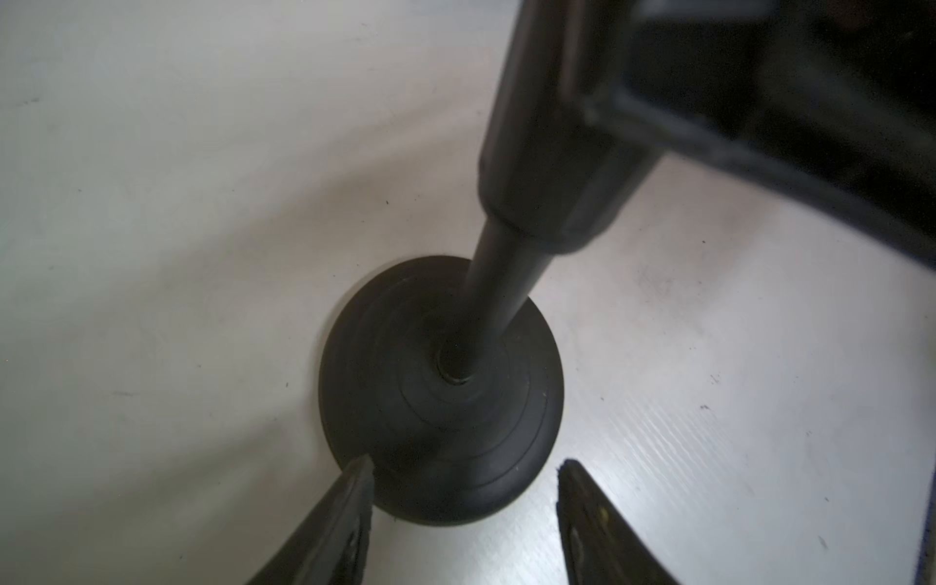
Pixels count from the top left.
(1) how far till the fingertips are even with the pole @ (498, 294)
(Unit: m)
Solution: 0.009 metres.
